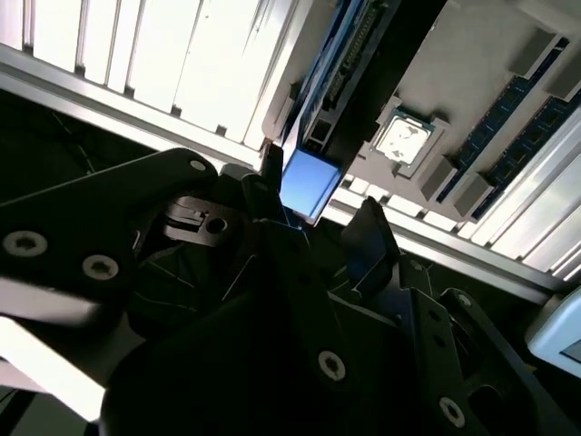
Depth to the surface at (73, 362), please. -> 6.0 cm
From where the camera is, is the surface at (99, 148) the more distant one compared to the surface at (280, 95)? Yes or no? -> yes
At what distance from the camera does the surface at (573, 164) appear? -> 30.7 cm
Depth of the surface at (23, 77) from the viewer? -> 28.8 cm
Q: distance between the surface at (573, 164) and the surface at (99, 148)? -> 128.0 cm
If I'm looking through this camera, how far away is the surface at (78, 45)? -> 27.3 cm
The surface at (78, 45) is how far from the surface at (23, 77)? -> 5.9 cm
